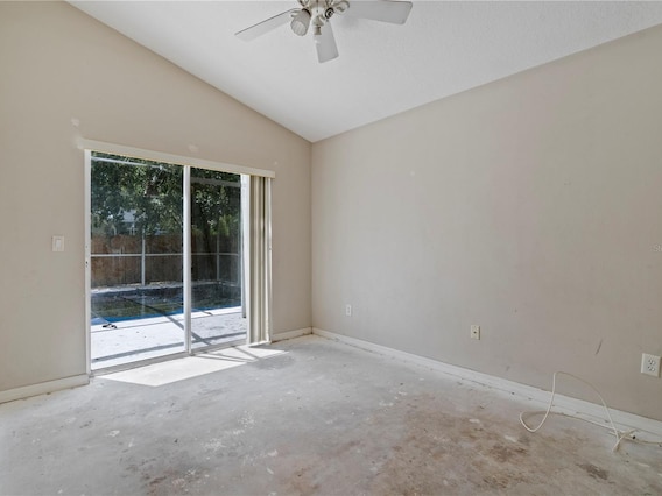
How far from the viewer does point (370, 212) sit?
3.95 meters

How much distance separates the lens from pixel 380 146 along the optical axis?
12.5ft

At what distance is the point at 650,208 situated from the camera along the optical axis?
2.27 m

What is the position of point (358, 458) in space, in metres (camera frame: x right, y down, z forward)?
(0.15, 1.15, 1.97)

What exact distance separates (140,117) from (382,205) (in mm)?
2476

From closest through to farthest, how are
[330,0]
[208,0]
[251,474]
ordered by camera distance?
[251,474] < [330,0] < [208,0]

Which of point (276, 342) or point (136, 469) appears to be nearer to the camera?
point (136, 469)

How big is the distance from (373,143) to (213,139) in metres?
1.69

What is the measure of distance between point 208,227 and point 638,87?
3670mm

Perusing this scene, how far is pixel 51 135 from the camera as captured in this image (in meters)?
2.79

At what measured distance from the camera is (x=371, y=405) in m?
2.60

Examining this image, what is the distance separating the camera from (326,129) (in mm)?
4204

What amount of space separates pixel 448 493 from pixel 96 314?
3126 mm

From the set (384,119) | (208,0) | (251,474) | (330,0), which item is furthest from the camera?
(384,119)

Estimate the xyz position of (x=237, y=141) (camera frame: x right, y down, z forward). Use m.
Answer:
(-1.04, -1.17, 3.93)

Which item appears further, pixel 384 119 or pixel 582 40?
pixel 384 119

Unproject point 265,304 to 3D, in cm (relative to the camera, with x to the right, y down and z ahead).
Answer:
(-78, 67, 422)

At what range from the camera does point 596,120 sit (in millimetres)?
2459

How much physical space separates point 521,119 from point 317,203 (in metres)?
2.45

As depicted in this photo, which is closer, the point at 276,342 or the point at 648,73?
the point at 648,73

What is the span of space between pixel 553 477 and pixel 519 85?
8.56 ft

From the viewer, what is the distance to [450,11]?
2318mm

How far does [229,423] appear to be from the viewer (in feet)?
7.63
